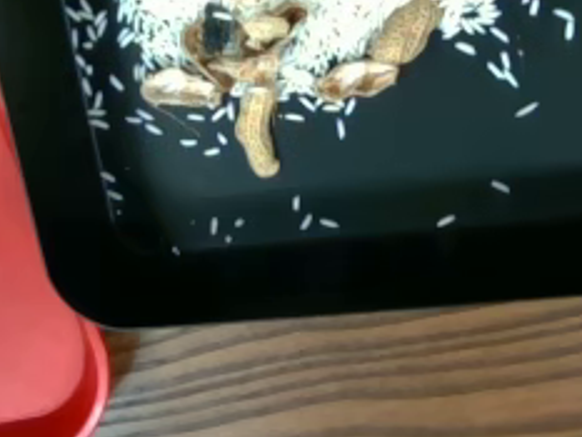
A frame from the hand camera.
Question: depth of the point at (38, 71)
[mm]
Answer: 264 millimeters

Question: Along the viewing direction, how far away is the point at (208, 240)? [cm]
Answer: 29.7 centimeters

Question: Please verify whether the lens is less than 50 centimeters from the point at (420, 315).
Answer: yes

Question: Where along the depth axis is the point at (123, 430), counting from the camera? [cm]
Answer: 33.4 centimeters

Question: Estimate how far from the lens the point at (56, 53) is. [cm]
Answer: 27.1 centimeters

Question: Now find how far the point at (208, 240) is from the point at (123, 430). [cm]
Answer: 9.4 centimeters

